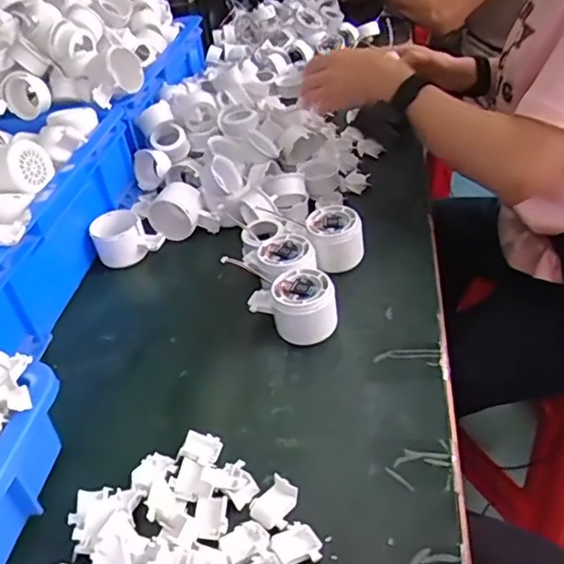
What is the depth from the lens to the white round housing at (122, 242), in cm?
68.2
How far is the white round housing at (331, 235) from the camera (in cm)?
61.5
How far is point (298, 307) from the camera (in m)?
0.518
